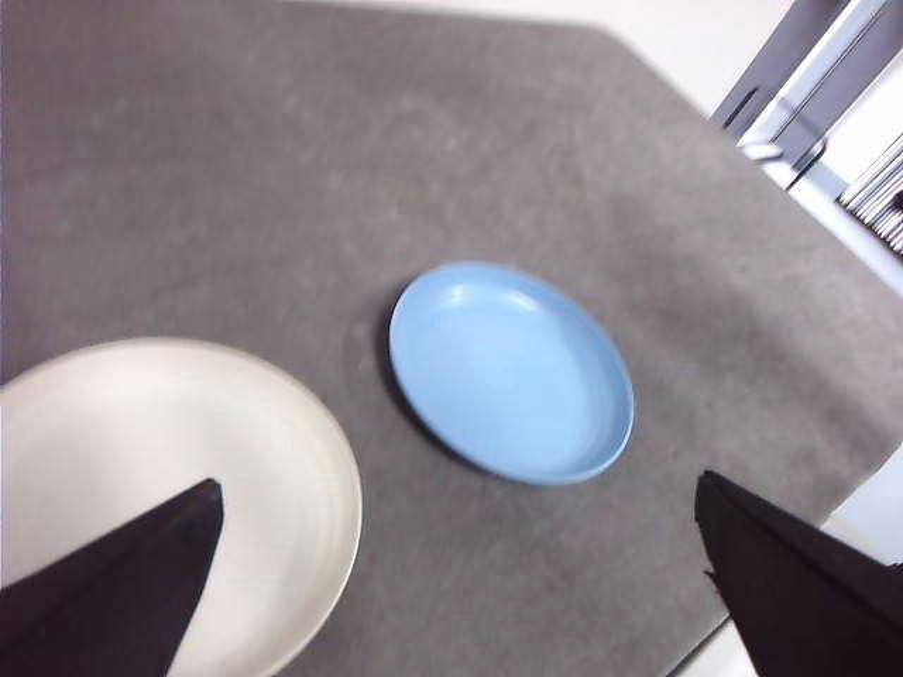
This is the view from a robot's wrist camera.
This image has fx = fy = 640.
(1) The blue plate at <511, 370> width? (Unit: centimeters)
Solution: 20.0
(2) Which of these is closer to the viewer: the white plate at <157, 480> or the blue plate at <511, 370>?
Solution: white plate
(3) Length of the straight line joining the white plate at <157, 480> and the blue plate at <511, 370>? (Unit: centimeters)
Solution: 26.2
